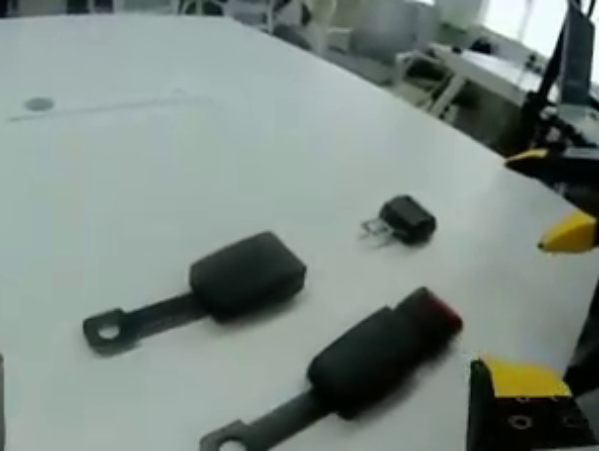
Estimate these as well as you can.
Prompt: Would you say the point at <420, 224> or the point at <501, 54> is farther from the camera?
Response: point at <501, 54>

Prompt: What's the distance from my viewpoint to the point at <105, 192>, in cm? A rough figure will do. Just the number.
Response: 34

Prompt: Along the optical axis, what's the offset from the point at <12, 343> to the point at <50, 309>, in cm? A rough figure will do. Just the number.
Response: 3

Prompt: Estimate how far the point at <50, 309> lies from the point at <12, 343> in the physical scene. In cm, please. A rough figure will do. Just the number.
Response: 4

Prompt: I'd like the distance from the camera to the point at <48, 177>. In cm, please. A rough figure will do. Just the number.
Response: 33

Prompt: Along the viewing direction, how far away is the point at <542, 159>, in cm? A rough figure will do. Just the number.
Response: 35

